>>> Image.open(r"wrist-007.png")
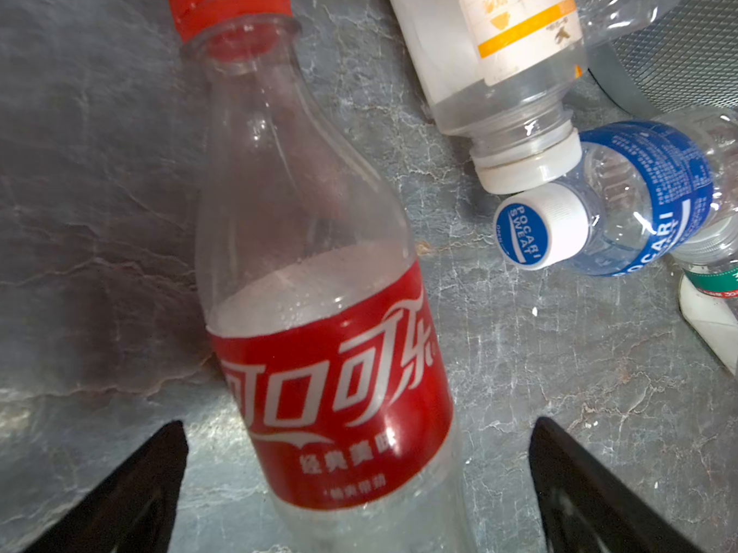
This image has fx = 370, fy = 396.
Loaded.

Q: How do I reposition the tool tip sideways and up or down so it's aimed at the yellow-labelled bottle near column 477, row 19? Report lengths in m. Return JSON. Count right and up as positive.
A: {"right_m": 0.040, "up_m": 0.092}
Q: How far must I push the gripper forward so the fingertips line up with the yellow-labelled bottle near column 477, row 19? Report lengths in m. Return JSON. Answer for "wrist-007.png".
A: {"result_m": 0.072}
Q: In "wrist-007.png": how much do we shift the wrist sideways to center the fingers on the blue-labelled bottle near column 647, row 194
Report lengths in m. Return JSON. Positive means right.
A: {"right_m": 0.115}
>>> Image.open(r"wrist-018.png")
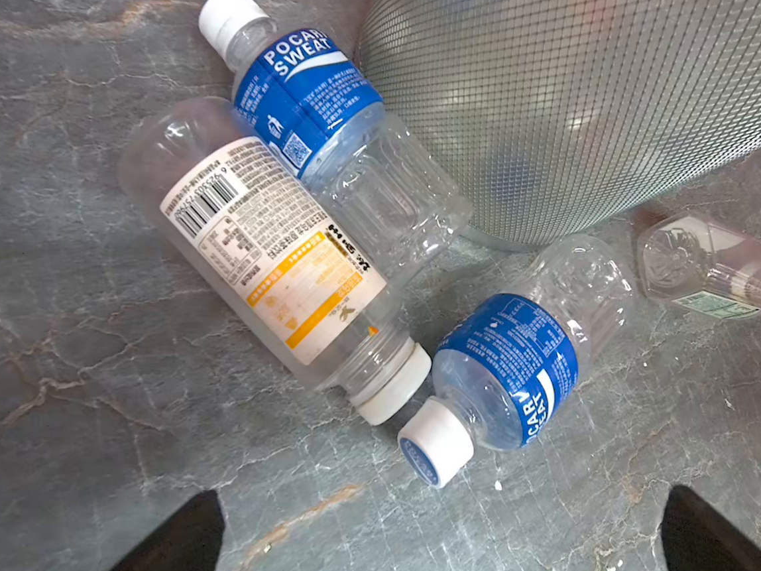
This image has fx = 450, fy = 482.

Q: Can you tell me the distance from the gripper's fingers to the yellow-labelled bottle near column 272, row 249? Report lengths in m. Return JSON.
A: {"result_m": 0.121}
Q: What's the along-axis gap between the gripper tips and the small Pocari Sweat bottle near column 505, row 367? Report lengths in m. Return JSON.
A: {"result_m": 0.101}
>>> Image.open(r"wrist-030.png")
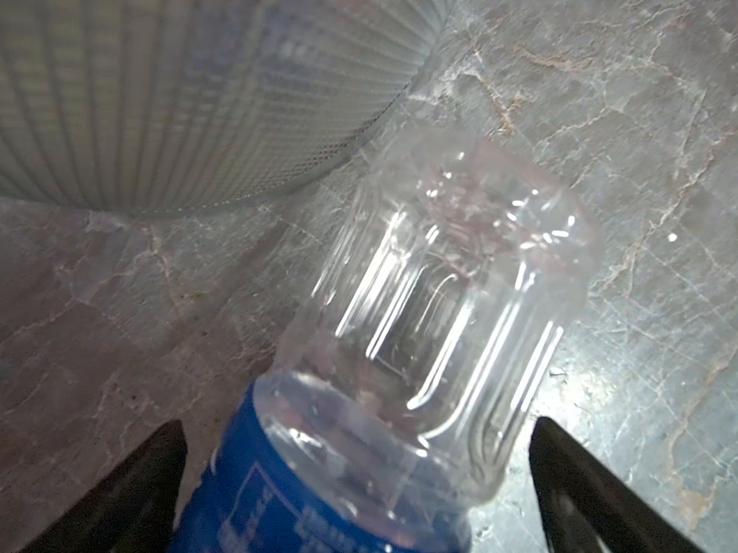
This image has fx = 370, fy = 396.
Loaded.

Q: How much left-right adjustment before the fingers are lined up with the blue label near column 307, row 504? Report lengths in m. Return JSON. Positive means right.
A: {"right_m": -0.008}
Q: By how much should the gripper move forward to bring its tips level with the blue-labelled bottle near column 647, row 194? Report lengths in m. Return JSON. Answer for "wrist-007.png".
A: {"result_m": 0.071}
